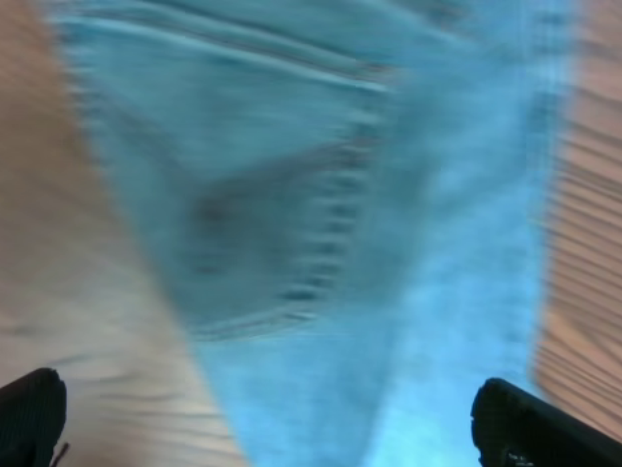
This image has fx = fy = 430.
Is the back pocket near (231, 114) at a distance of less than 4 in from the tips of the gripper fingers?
nope
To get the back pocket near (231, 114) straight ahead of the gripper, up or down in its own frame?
up
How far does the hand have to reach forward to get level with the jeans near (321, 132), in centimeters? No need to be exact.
15 cm
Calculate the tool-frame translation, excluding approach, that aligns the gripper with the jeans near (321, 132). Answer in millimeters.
right 26 mm and up 25 mm
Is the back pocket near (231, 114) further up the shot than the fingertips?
yep
